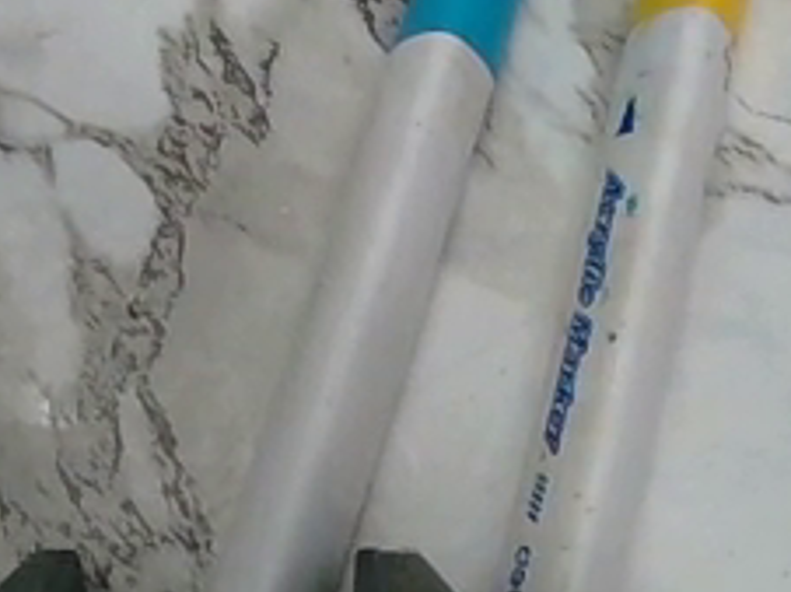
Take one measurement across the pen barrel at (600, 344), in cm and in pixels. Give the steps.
Real size ≈ 1.2 cm
Endpoints: (562, 336), (671, 361)
Size in pixels = √((671 − 562)² + (361 − 336)²) = 112 px
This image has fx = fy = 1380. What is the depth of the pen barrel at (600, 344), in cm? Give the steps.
Distance from the camera = focal length × real size / size in pixels = 1380 × 1.2 / 112 = 14.8 cm
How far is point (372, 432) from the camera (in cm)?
15.3
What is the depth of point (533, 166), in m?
0.163
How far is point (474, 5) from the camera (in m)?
0.157
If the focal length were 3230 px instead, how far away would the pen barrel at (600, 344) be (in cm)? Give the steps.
Distance from the camera = focal length × real size / size in pixels = 3230 × 1.2 / 112 = 34.6 cm
